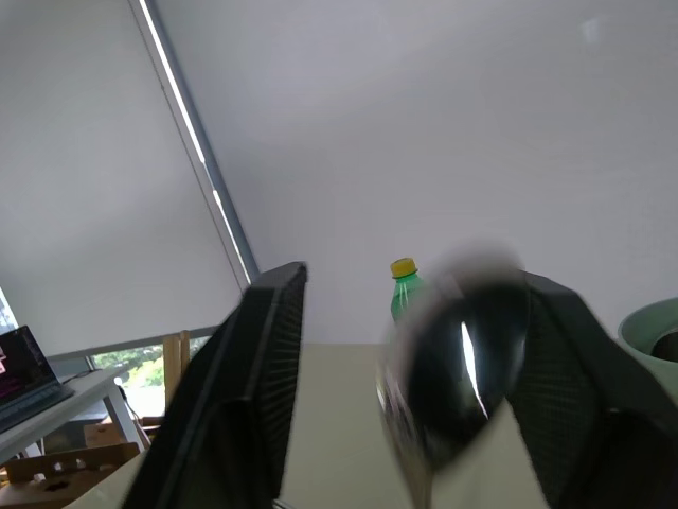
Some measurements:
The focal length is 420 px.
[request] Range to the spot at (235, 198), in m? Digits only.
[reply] 0.986
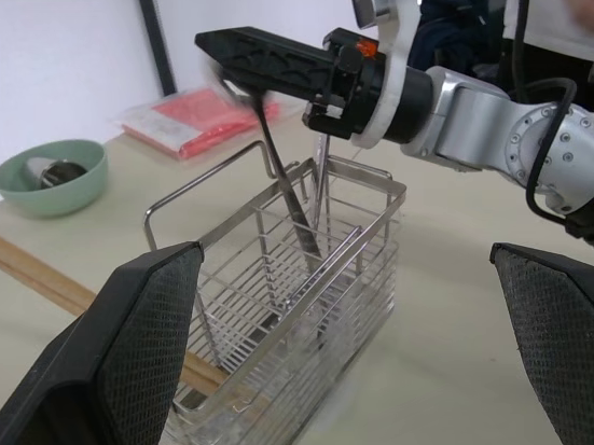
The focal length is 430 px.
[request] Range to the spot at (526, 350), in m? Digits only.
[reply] 0.088
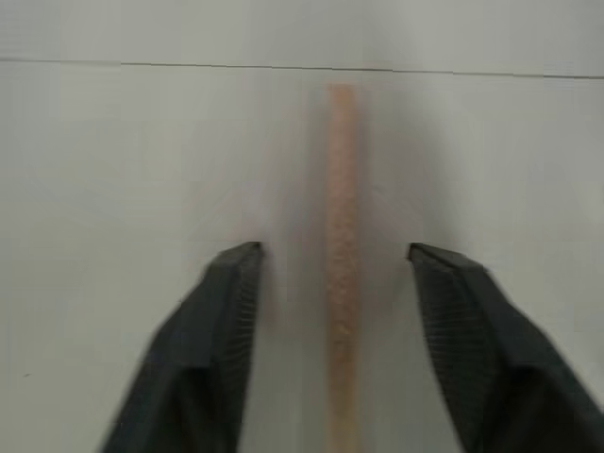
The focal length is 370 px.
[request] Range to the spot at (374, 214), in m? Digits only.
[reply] 0.104
